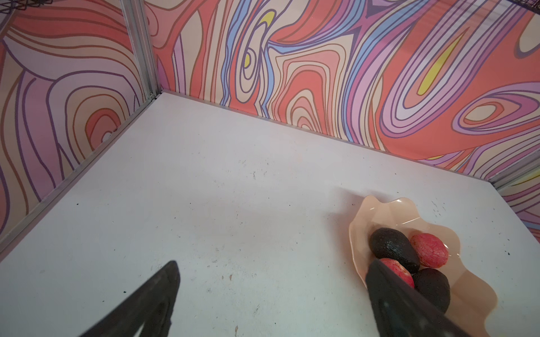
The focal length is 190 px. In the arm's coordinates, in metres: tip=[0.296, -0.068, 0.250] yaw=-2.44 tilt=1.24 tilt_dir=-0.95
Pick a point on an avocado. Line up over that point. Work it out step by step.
Avocado: pixel (391, 245)
Going straight down, the gripper lands at: (226, 329)
Offset right in the picture ≈ 0.270 m
Offset up in the picture ≈ 0.109 m
Picture right, in the arm's axes = (cos(yaw), sin(yaw)) = (cos(-2.44), sin(-2.44)) = (-0.764, -0.645)
Picture up, in the arm's axes = (-sin(yaw), cos(yaw)) = (0.645, -0.764)
Move = offset right * picture right + offset up * picture up = 0.270 * (-0.764, -0.645) + 0.109 * (0.645, -0.764) = (-0.136, -0.257) m
New position = tip + move = (0.296, -0.068) + (-0.136, -0.257) = (0.160, -0.325) m
Length of the move = sqrt((-0.136)^2 + (-0.257)^2) = 0.291 m
Already lined up (within 0.02 m)? 0.291 >= 0.02, so no
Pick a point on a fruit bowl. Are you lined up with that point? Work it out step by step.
Fruit bowl: pixel (473, 297)
Going straight down, the gripper lands at: (226, 329)
Offset right in the picture ≈ 0.403 m
Offset up in the picture ≈ 0.039 m
Picture right, in the arm's axes = (cos(yaw), sin(yaw)) = (cos(-2.44), sin(-2.44)) = (-0.764, -0.645)
Picture up, in the arm's axes = (-sin(yaw), cos(yaw)) = (0.645, -0.764)
Move = offset right * picture right + offset up * picture up = 0.403 * (-0.764, -0.645) + 0.039 * (0.645, -0.764) = (-0.283, -0.290) m
New position = tip + move = (0.296, -0.068) + (-0.283, -0.290) = (0.013, -0.358) m
Length of the move = sqrt((-0.283)^2 + (-0.290)^2) = 0.405 m
Lined up (within 0.02 m)? 0.405 >= 0.02, so no
